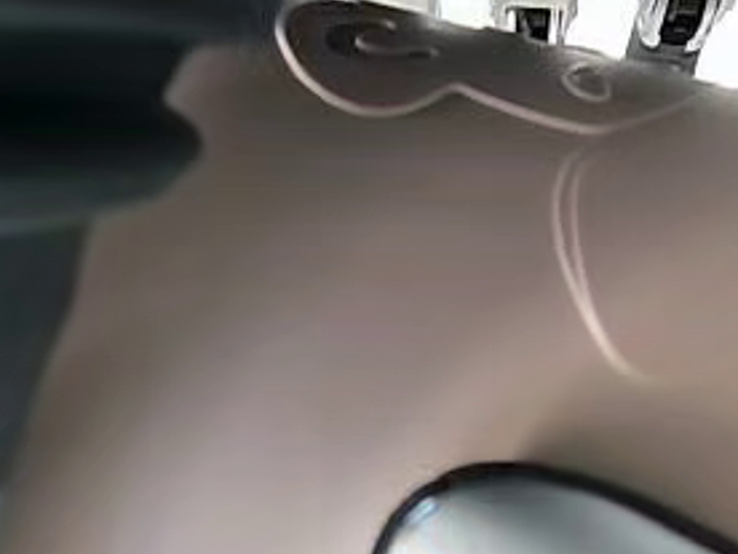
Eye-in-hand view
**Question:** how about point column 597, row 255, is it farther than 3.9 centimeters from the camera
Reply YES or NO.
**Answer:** YES

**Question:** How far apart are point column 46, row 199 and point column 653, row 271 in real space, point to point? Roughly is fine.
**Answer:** Roughly 7 centimeters

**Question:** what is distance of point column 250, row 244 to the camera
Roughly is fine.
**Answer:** Roughly 10 centimeters

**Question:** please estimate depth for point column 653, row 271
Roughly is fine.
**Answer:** Roughly 10 centimeters

